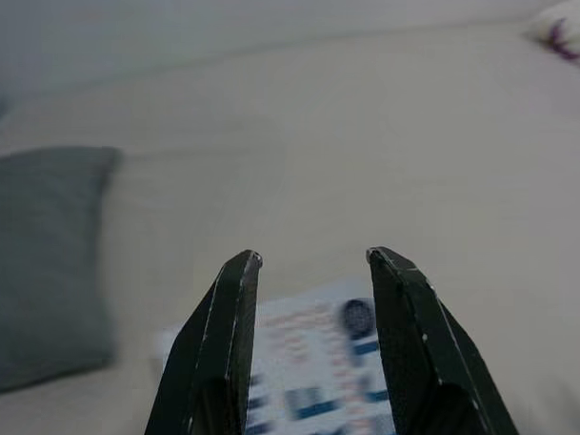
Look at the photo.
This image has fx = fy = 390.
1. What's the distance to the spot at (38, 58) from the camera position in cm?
82.7 centimeters
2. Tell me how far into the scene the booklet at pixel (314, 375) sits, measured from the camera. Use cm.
37.1 centimeters
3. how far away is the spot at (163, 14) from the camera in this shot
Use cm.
80.9 centimeters
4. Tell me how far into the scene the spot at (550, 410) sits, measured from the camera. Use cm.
34.1 centimeters
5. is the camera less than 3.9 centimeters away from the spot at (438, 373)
no
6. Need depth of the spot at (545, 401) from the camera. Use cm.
34.5 centimeters
